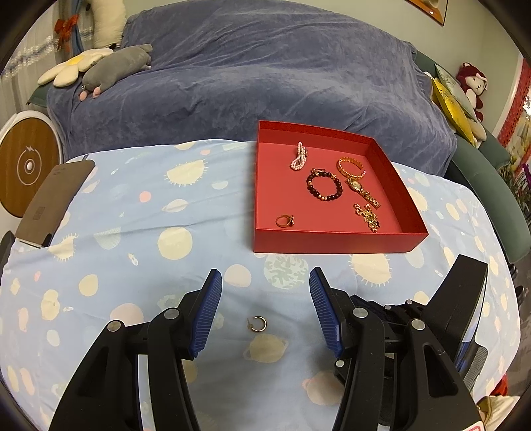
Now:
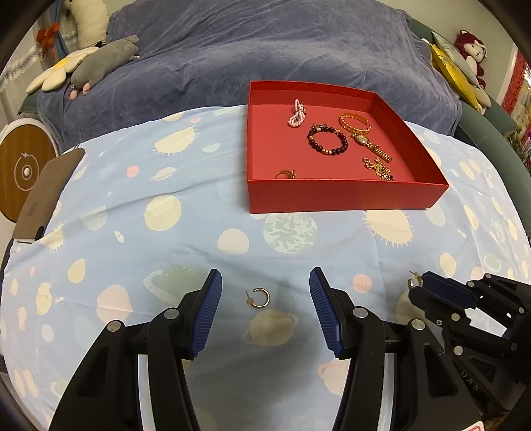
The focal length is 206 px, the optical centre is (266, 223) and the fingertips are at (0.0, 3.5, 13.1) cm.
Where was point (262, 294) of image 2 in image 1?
[260, 321]
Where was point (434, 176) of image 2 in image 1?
[416, 224]
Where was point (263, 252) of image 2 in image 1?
[262, 287]
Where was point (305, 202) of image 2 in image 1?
[301, 246]
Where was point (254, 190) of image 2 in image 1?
[259, 235]
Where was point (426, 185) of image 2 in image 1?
[407, 235]
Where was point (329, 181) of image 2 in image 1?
[322, 233]
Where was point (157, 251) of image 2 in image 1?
[169, 278]
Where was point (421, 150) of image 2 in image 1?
[408, 199]
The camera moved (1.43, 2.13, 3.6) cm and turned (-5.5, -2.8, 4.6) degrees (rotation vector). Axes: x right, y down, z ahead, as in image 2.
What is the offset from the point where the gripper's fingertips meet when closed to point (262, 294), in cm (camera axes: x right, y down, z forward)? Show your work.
In image 1: (260, 321)
Lens distortion: small
With the camera's turn undone = (260, 321) rotated by (5.5, 2.8, -4.6) degrees = (277, 298)
Disparity in x = 277 - 262 = 15 px
Pixels from centre = 277 - 266 = 11 px
Depth = (focal length * move right - pixels from centre * move ahead) / disparity = (206 * 1.43 - 11 * 3.6) / 15 = (294.58 - 39.6) / 15 = 254.98 / 15 = 17.0 cm
Right of the camera ~ -0.4 cm
Down from the camera ~ 6.2 cm
Offset = (right, down, depth) - fingertips = (-0.4, 6.2, 17.0) - (0.0, 3.5, 13.1) = (-0.4, 2.7, 3.9) cm
Would closing now pinch that exact spot? no
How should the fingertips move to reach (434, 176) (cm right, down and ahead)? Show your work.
In image 1: (416, 224)
Lens distortion: too large to triangulate
Depth by eye ~ 19.7 cm
Right of the camera ~ 21.8 cm
Down from the camera ~ -6.0 cm
Offset = (right, down, depth) - fingertips = (21.8, -6.0, 19.7) - (0.0, 3.5, 13.1) = (21.8, -9.5, 6.6) cm
Would closing now pinch that exact spot? no
